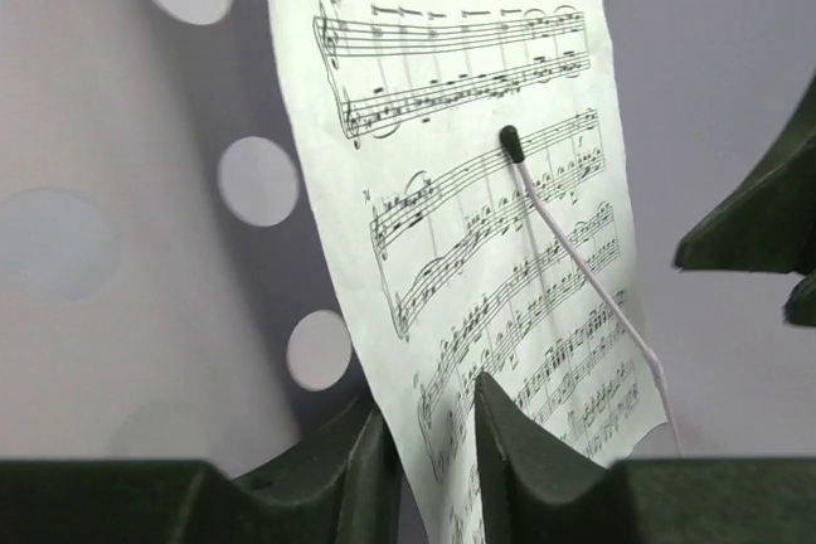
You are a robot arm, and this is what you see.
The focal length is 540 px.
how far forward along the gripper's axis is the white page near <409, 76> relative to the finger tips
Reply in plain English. In the pointing direction, the distance still to close between the jaws and the white page near <409, 76> is 5.7 cm.
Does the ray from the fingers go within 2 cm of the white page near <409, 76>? no
